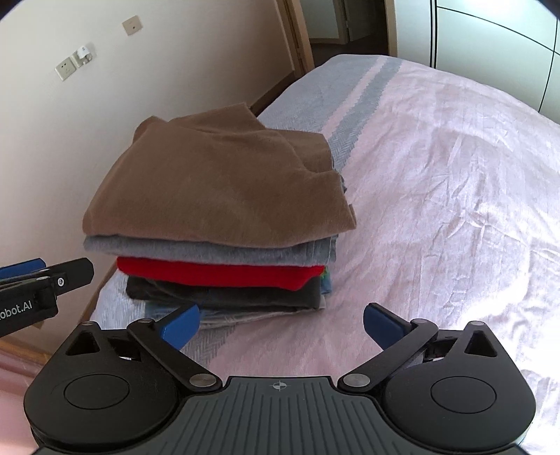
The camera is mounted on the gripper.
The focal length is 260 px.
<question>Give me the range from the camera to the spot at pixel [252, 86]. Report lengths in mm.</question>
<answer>The distance from the camera to the spot at pixel [252, 86] is 1477 millimetres.</answer>
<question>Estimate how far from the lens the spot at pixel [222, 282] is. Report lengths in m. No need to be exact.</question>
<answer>In this image, the depth of the spot at pixel [222, 282] is roughly 0.31 metres.</answer>
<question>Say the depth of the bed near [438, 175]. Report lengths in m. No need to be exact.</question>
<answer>Looking through the camera, the bed near [438, 175] is about 0.50 metres away.</answer>
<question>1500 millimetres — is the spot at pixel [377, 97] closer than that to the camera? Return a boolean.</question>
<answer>True</answer>
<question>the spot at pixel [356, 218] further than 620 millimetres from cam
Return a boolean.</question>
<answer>False</answer>
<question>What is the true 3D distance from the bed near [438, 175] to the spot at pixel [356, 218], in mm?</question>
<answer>The actual distance between the bed near [438, 175] and the spot at pixel [356, 218] is close to 234 millimetres.</answer>
